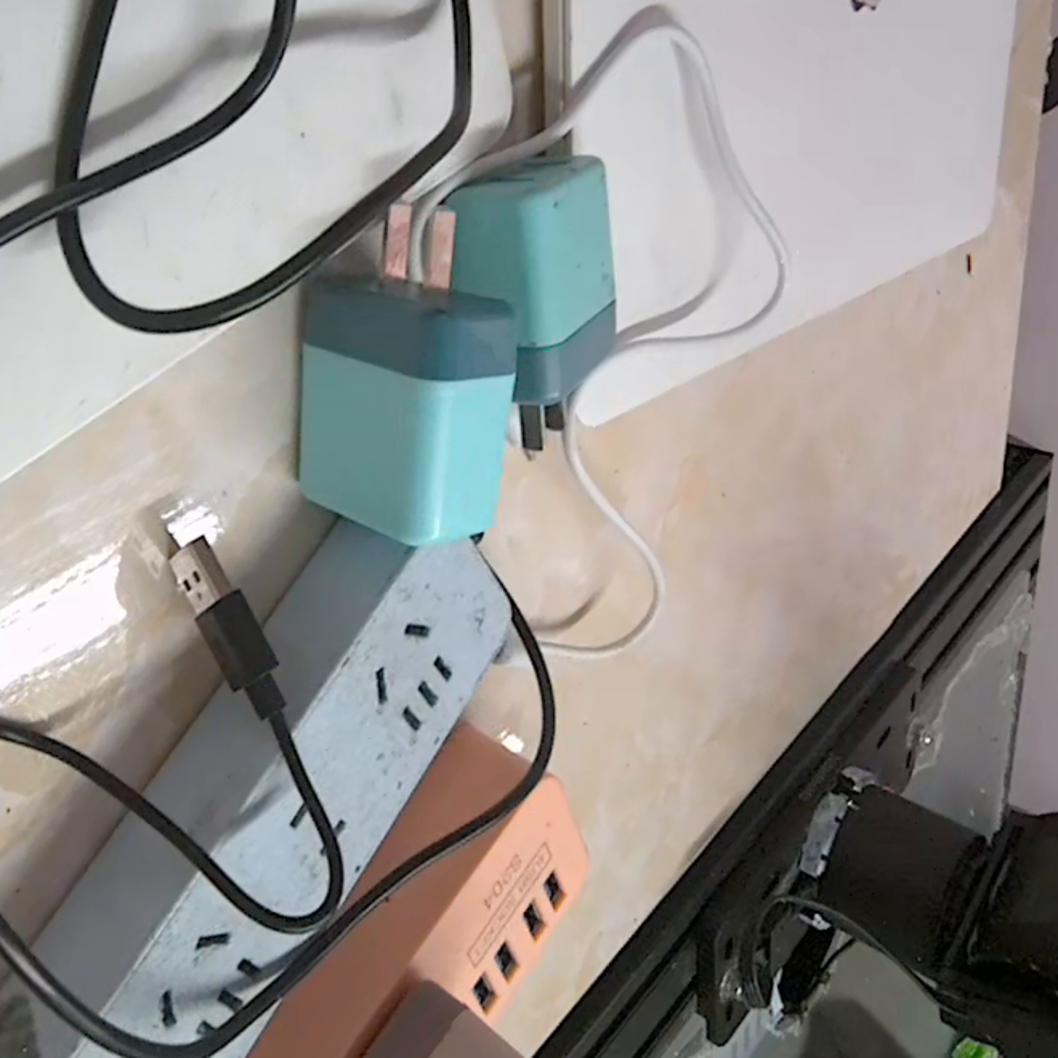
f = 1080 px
Prompt: What's the camera's distance to the teal adapter seen at (404, 351)? (Unit: millimetres)
Response: 209 mm

Prompt: Before the grasp: does the teal adapter seen at (404, 351) fit within a 29 mm grip aperture?
Response: no

Prompt: Please estimate how far the grey power strip seen at (393, 617) lies from the teal adapter seen at (404, 351). (Unit: millimetres)
Response: 54 mm

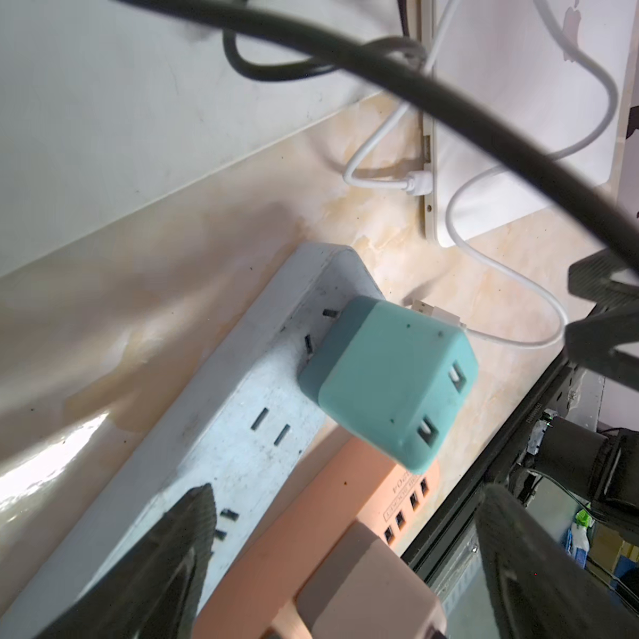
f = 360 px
Prompt: What's the camera's distance to the white power strip seen at (239, 424)? (Unit: millimetres)
Response: 116 mm

Prompt: Before the grasp: does the teal laptop charger fit within a 23 mm grip aperture?
Response: no

Prompt: Please estimate how far the white power strip seen at (239, 424) lies from the teal laptop charger seen at (388, 374). (Unit: millimetres)
Response: 51 mm

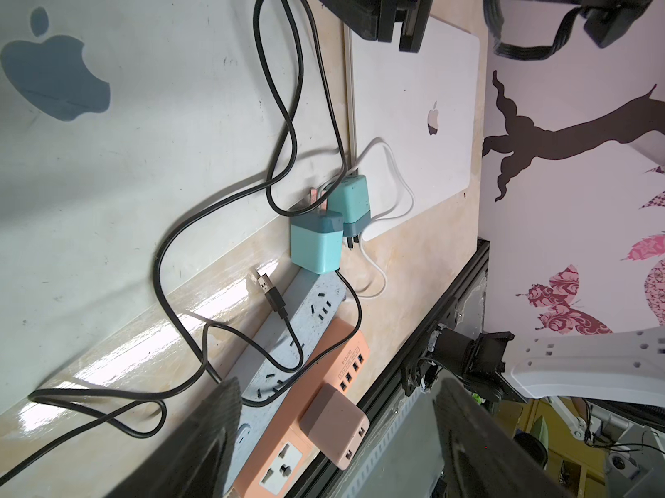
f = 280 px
Prompt: What's the camera's distance to the orange power strip seen at (280, 453)? (Unit: millimetres)
Response: 240 mm

Prompt: Please estimate how far the teal adapter seen at (316, 229) lies from the orange power strip seen at (280, 453). (Unit: millimetres)
Response: 185 mm

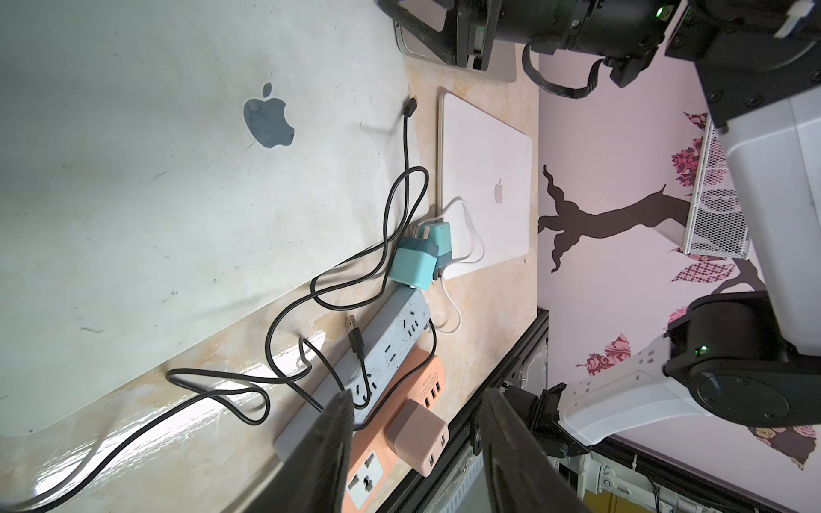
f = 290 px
Prompt: What's the camera's distance to the silver laptop seen at (485, 152)? (Unit: millimetres)
Response: 422 mm

Prompt: Please estimate how far the silver laptop seen at (485, 152) lies from the teal adapter seen at (417, 252). (Unit: millimetres)
Response: 220 mm

